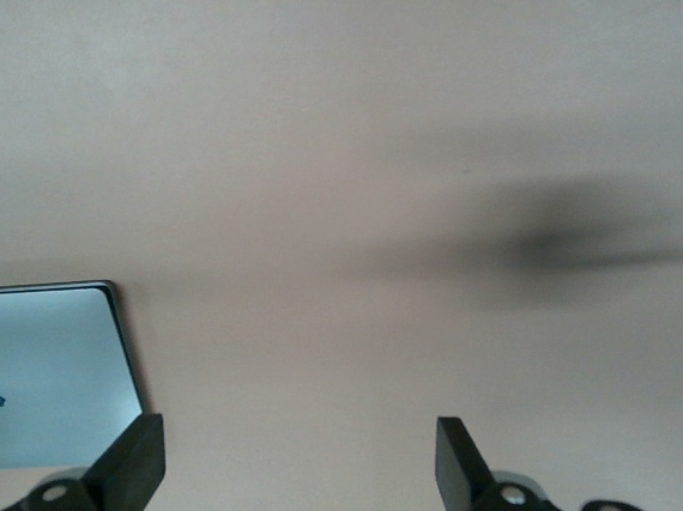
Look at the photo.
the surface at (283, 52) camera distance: 36.5 centimeters
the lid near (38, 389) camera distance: 46.2 centimeters
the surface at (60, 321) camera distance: 43.5 centimeters
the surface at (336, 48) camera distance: 36.4 centimeters
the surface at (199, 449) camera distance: 49.9 centimeters
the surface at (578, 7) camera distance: 35.6 centimeters
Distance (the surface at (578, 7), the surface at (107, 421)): 57.4 centimeters
